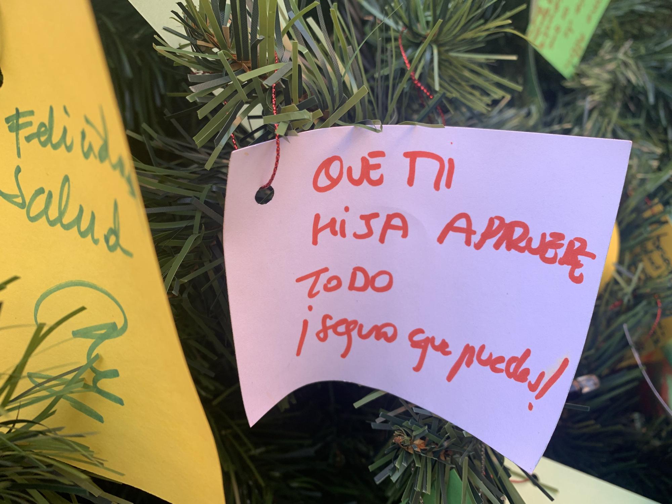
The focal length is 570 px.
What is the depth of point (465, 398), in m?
0.154
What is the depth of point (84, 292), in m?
0.121
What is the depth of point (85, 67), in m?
0.100
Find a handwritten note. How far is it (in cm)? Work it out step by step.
Position in the image: (422, 270)
Endpoints: (227, 266), (600, 273)
Apparent span = √((600 - 227)² + (273 - 266)²) = 373 px
Physical span ≈ 9.7 cm
Depth = focal length · physical span / apparent span = 570 · 9.7 / 373 = 14.8 cm
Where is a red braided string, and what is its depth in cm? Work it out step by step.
Position in the image: (277, 137)
Endpoints: (267, 186), (277, 53)
Apparent span = √((277 - 267)² + (186 - 53)²) = 133 px
Physical span ≈ 3.2 cm
Depth = focal length · physical span / apparent span = 570 · 3.2 / 133 = 13.7 cm
